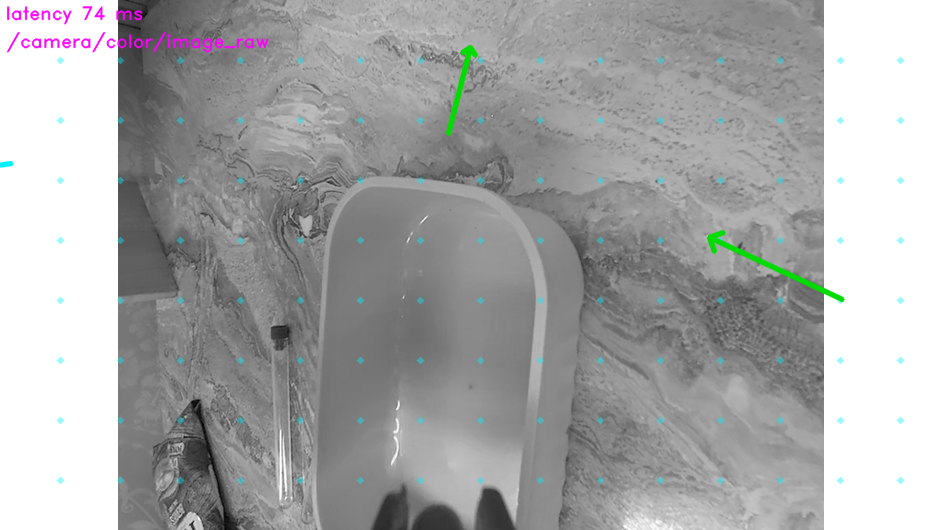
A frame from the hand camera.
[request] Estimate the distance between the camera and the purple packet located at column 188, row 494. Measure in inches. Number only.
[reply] 22.3
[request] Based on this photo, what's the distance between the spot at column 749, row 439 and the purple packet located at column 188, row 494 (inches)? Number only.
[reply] 22.7
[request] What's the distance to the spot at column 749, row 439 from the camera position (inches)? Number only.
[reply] 9.6
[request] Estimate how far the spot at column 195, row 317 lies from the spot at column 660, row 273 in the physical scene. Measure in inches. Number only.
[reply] 21.9
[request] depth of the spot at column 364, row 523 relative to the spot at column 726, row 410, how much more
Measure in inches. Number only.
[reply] 4.2
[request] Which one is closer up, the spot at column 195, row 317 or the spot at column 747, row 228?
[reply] spot at column 747, row 228
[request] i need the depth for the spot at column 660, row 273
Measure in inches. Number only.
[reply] 10.3
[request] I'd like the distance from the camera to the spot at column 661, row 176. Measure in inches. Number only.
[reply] 10.2
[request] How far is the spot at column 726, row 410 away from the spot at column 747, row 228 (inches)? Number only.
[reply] 3.1
